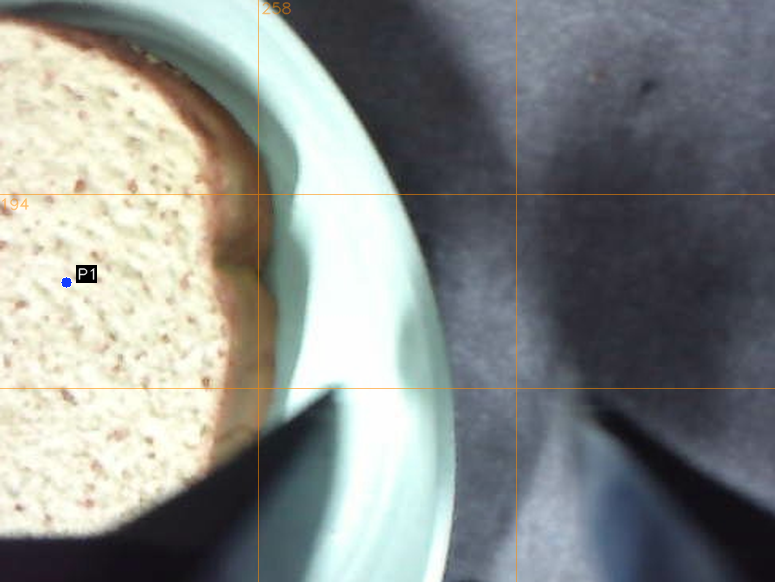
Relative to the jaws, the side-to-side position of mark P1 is 8.3 cm left.
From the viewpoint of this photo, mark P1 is 15.2 cm away.
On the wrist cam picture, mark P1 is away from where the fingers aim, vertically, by 1.3 cm up.
